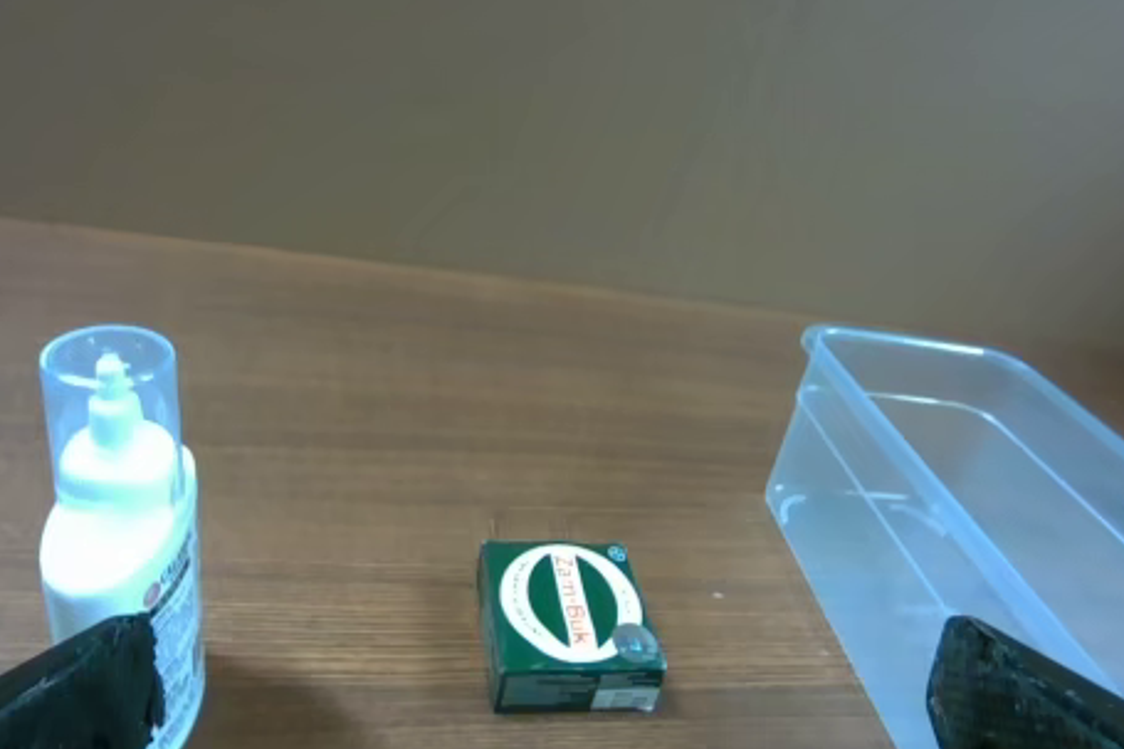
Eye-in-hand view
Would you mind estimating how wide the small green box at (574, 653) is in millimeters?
62 millimeters
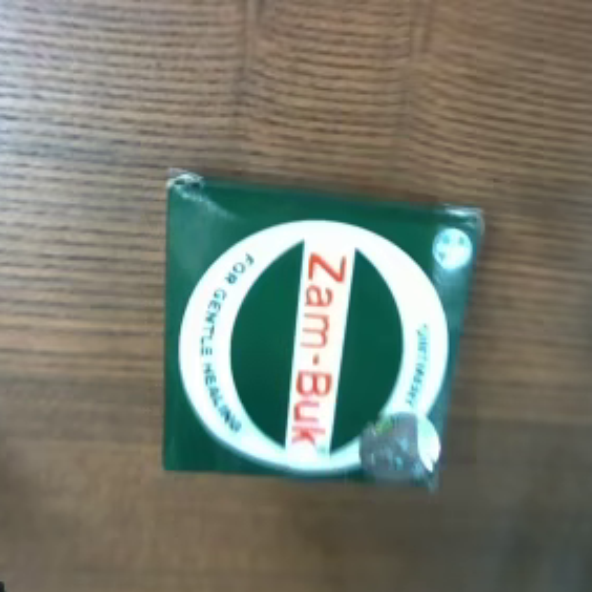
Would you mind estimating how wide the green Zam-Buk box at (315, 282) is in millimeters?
62 millimeters
